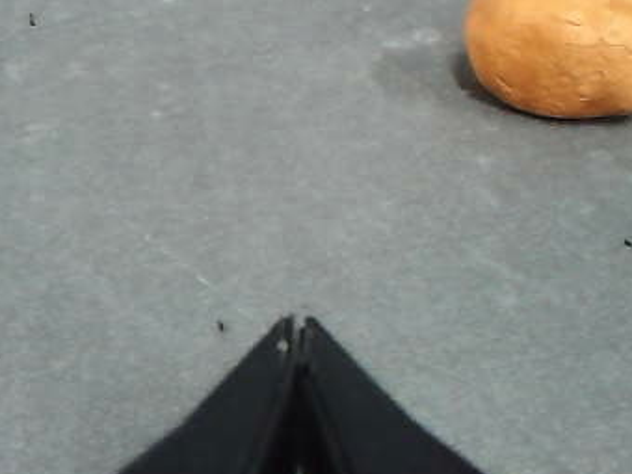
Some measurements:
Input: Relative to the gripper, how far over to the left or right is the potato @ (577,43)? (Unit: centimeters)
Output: right by 11.2 centimetres
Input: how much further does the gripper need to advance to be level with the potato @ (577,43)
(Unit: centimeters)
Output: 22.0 centimetres
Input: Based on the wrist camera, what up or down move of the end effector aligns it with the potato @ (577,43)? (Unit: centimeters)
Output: up by 0.3 centimetres
